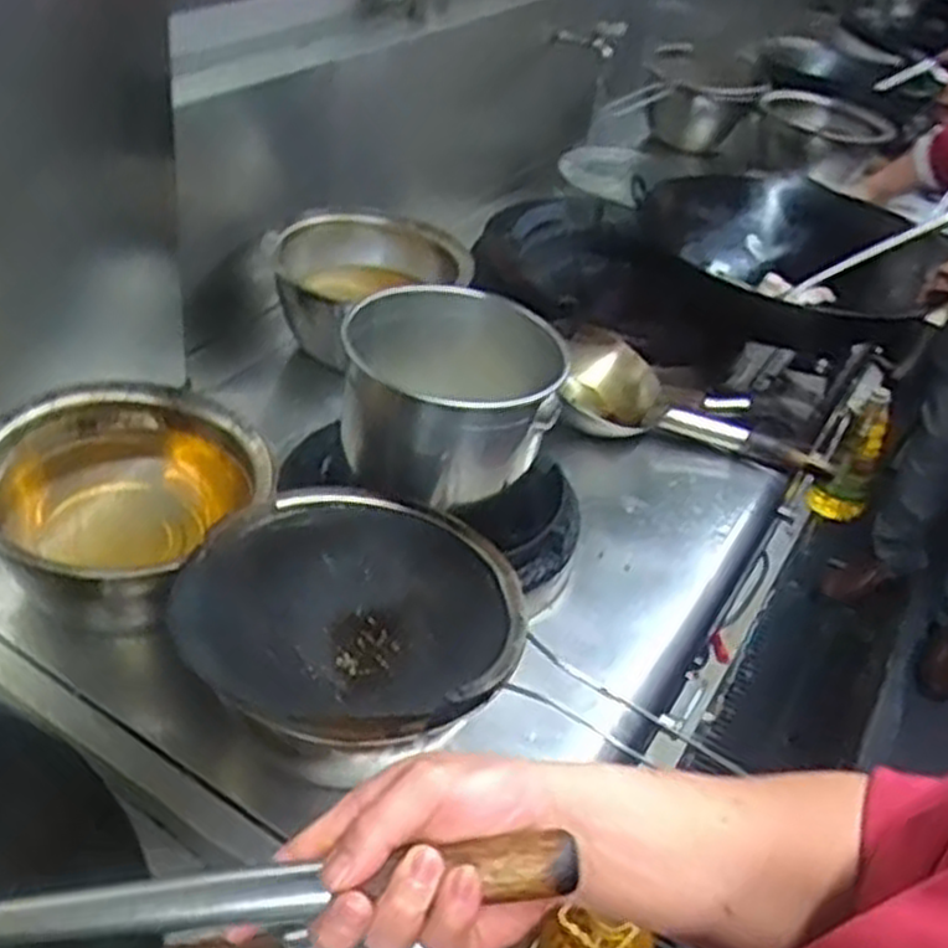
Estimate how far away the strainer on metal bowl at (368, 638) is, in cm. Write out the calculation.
Endpoints: (230, 515), (462, 726)
True size ≈ 28.3 cm
Size in the image = √((462 − 230)² + (726 − 515)²) = 314 px
Focal length ≈ 960 px
Depth = focal length × true size / size in the image = 960 × 28.3 / 314 = 86.5 cm
